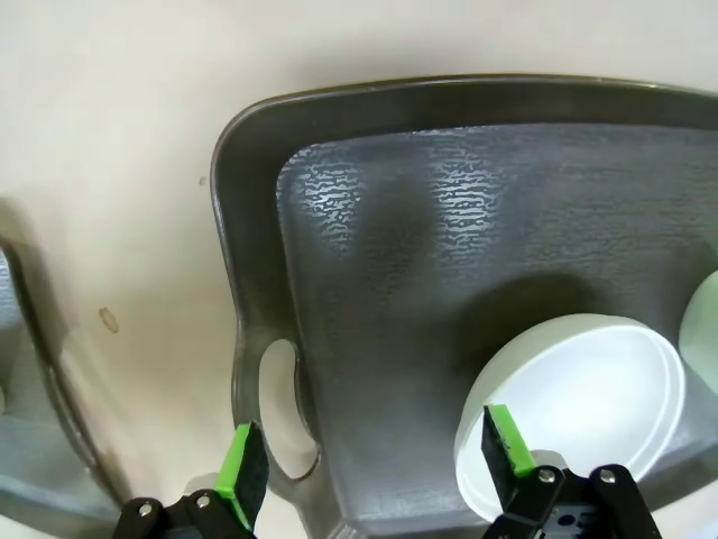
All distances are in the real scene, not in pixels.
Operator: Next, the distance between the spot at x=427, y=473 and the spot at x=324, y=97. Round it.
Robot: roughly 21 centimetres
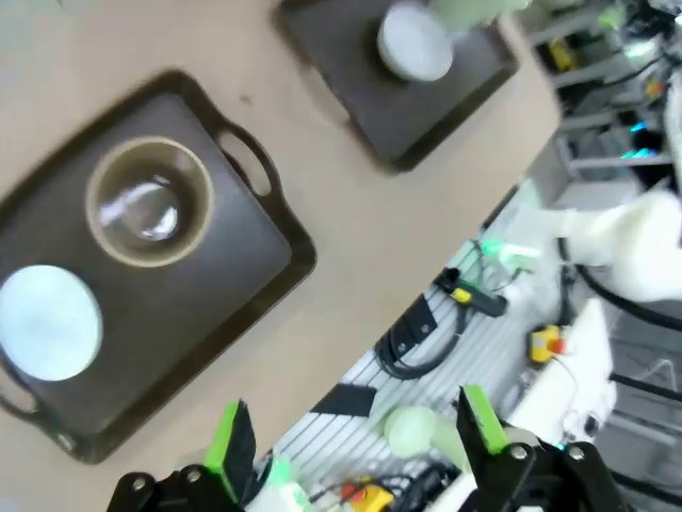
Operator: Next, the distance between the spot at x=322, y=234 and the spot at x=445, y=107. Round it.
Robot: roughly 28 centimetres
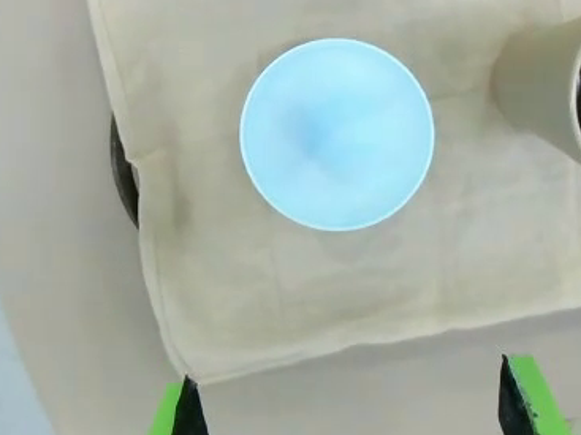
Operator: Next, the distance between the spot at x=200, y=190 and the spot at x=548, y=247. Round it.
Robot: roughly 25 centimetres
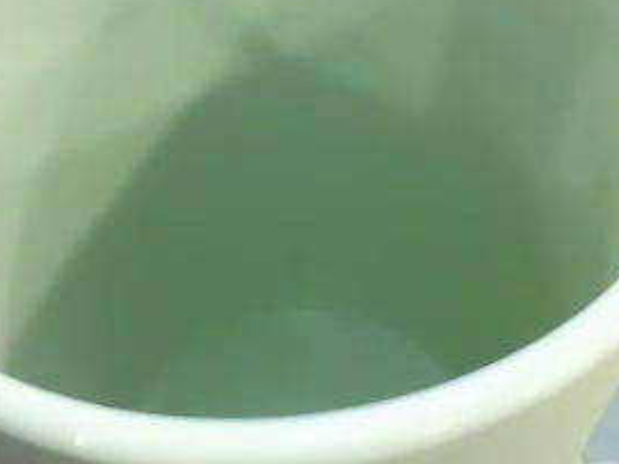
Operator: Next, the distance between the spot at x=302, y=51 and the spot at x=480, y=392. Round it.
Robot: roughly 8 centimetres
